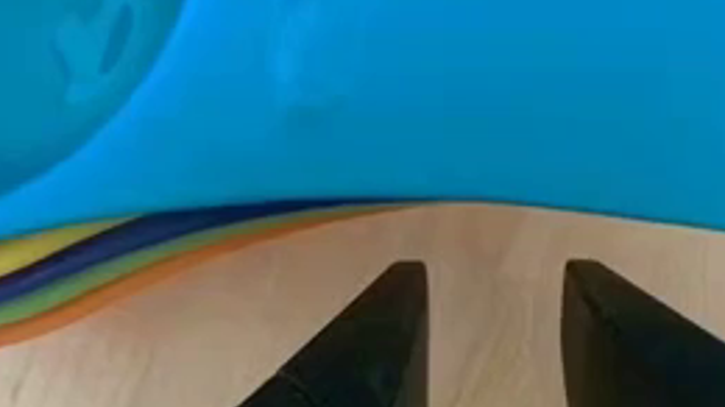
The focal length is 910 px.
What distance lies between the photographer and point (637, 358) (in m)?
0.079

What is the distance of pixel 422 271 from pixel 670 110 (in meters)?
0.033

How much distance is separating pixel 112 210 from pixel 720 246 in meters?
0.106

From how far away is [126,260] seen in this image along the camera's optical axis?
0.302 feet

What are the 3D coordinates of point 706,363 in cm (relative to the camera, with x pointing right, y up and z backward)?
(3.0, -1.4, -7.7)

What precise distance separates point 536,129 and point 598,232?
65mm

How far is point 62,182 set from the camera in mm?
84

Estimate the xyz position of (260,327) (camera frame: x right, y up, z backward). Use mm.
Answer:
(-16, -20, -149)

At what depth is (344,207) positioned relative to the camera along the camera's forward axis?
91mm

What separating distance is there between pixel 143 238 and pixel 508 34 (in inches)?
1.62

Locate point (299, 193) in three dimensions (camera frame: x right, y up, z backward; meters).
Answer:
(-0.006, 0.001, -0.086)

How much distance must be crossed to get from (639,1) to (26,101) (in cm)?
6.9

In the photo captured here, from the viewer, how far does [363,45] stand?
0.283ft

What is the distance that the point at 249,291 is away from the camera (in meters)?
0.150

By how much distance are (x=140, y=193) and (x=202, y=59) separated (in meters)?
0.014

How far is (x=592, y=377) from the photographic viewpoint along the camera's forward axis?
0.091 meters

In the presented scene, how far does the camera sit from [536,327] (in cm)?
14.9

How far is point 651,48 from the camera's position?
0.092 metres
